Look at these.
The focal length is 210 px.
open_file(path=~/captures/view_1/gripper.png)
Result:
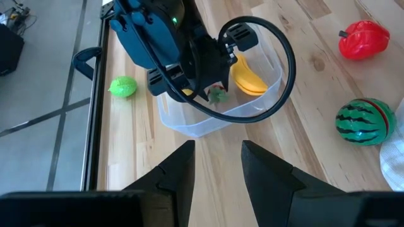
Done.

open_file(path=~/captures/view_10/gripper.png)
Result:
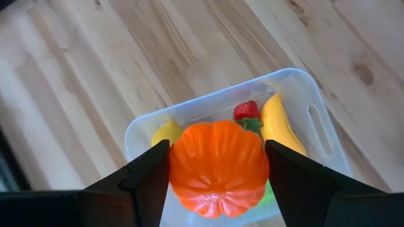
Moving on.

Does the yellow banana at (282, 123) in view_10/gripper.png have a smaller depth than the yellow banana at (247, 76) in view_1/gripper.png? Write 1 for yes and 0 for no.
1

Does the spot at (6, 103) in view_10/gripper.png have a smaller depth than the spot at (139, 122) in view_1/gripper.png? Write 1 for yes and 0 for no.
1

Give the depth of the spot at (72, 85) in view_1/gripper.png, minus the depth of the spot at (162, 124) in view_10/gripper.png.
1.911 meters

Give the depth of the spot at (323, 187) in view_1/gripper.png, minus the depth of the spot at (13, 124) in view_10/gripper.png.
-0.240 meters

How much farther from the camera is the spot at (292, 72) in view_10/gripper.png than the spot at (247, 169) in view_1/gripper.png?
0.174 meters

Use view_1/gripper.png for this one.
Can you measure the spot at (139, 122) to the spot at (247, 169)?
0.368 meters

